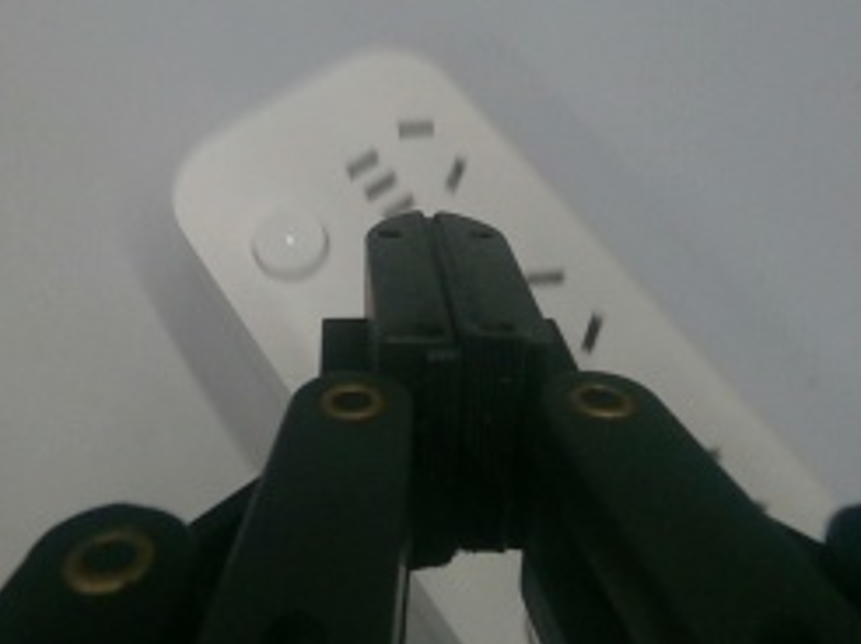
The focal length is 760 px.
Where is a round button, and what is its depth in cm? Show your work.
Position in the image: (292, 243)
Edges: (253, 245), (327, 245)
Apparent size = 327 − 253 = 74 px
Real size ≈ 1.4 cm
Depth = focal length × real size ÷ apparent size = 760 × 1.4 ÷ 74 = 14.4 cm
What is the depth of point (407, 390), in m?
0.076
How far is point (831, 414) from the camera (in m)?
0.162
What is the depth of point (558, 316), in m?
0.136
